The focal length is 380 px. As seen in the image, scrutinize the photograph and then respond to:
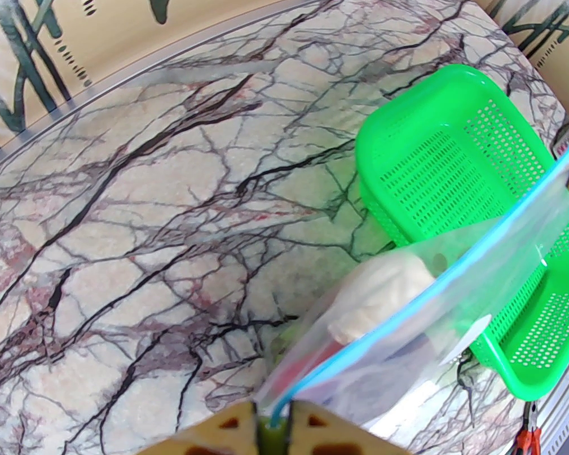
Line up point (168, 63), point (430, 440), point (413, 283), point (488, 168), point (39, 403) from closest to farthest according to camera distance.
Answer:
point (413, 283) → point (39, 403) → point (430, 440) → point (168, 63) → point (488, 168)

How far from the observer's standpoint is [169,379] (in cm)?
34.4

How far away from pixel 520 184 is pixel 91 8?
0.583 meters

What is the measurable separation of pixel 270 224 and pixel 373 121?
15.2cm

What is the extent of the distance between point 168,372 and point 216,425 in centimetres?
30.7

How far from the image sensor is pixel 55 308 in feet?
1.112

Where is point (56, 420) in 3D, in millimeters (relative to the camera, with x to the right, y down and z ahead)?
(-244, 208, 305)

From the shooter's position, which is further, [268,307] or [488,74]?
[488,74]

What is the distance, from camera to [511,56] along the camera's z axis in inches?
23.00

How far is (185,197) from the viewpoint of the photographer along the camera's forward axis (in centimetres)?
39.7

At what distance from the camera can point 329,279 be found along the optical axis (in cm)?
40.0

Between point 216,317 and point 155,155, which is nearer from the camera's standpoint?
point 216,317

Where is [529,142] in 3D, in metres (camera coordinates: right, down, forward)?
(0.320, -0.110, 0.400)

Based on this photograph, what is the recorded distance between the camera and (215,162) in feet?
1.355

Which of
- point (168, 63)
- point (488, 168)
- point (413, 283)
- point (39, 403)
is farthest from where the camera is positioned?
point (488, 168)

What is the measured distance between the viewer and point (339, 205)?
0.425 m

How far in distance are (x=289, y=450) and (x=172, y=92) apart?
0.441 m

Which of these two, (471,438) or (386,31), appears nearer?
(471,438)

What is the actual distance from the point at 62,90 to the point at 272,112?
0.897 feet

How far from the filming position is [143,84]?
1.394 ft

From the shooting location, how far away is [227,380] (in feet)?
1.163

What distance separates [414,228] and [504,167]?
0.800 ft

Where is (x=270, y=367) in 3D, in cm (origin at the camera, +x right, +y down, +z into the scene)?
(-1.4, 14.2, 36.5)
